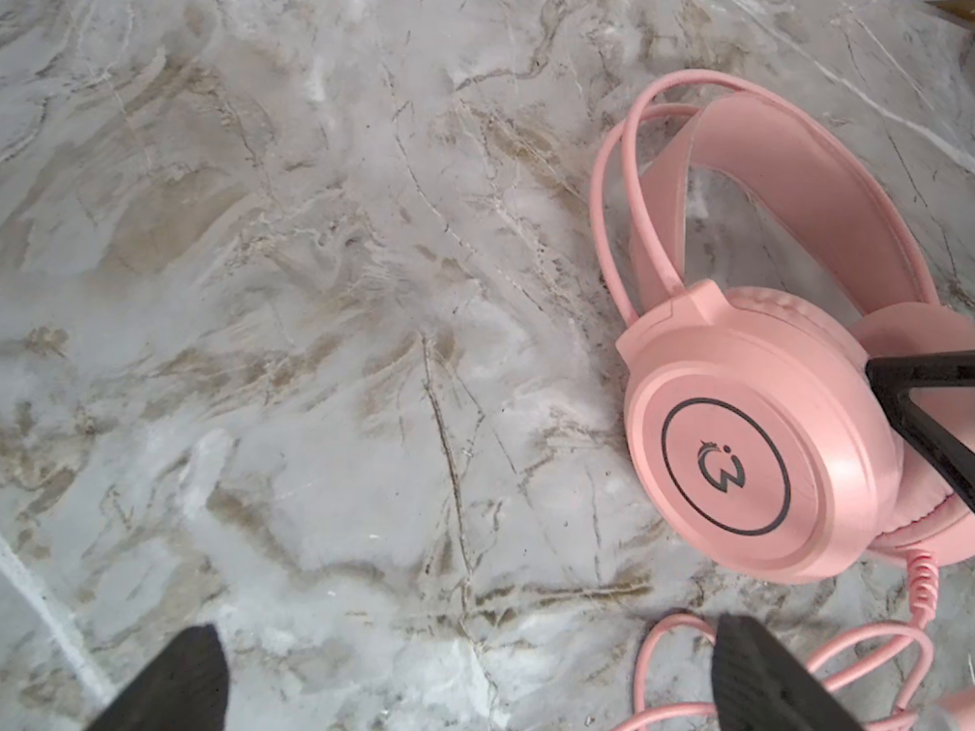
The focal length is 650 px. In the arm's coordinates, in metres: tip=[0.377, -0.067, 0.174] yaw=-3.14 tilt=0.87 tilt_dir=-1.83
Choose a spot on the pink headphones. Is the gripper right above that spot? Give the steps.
Pink headphones: at (780, 473)
Where the gripper would land: (335, 602)
Offset right in the picture ~ 0.143 m
Offset up in the picture ~ 0.040 m
Picture right, in the arm's axes = (cos(yaw), sin(yaw)) = (cos(-3.14), sin(-3.14)) = (-1.000, -0.002)
Picture up, in the arm's axes = (-sin(yaw), cos(yaw)) = (0.002, -1.000)
Move = offset right * picture right + offset up * picture up = 0.143 * (-1.000, -0.002) + 0.040 * (0.002, -1.000) = (-0.143, -0.040) m
Goal = tip + move = (0.377, -0.067) + (-0.143, -0.040) = (0.234, -0.107) m
Distance to move = sqrt((-0.143)**2 + (-0.040)**2) = 0.148 m
Lined up (within 0.02 m)? 0.148 >= 0.02, so no
